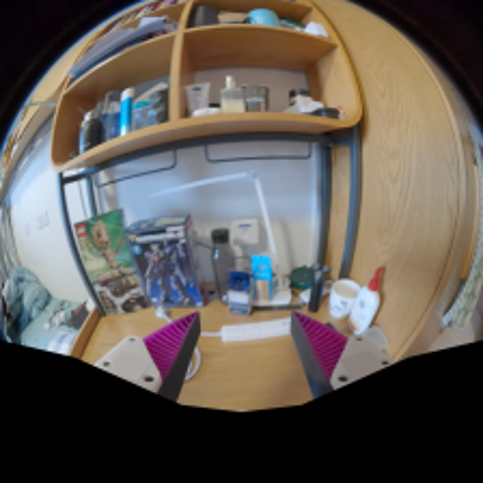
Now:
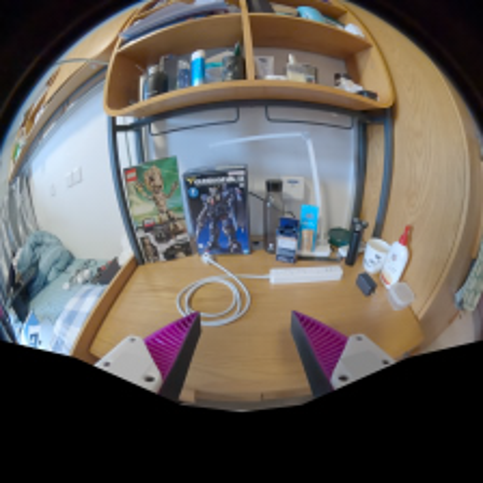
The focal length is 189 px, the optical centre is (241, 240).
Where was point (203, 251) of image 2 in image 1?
[158, 304]
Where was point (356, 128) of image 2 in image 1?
[318, 154]
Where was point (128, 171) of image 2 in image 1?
[78, 226]
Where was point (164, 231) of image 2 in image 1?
[118, 286]
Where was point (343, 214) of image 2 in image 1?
[308, 252]
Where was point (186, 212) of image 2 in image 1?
[135, 268]
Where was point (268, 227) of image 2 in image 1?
[219, 279]
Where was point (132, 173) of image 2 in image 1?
[81, 229]
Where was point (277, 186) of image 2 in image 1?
[223, 237]
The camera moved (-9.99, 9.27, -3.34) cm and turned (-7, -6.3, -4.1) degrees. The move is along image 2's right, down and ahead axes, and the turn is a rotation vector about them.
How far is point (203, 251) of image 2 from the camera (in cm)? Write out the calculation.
Same point in image 1: (158, 304)
Lens distortion: too large to triangulate
Estimated depth ~ 67.1 cm
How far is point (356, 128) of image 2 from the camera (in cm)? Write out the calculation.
Same point in image 1: (318, 154)
Lens distortion: too large to triangulate
Estimated depth ~ 53.9 cm
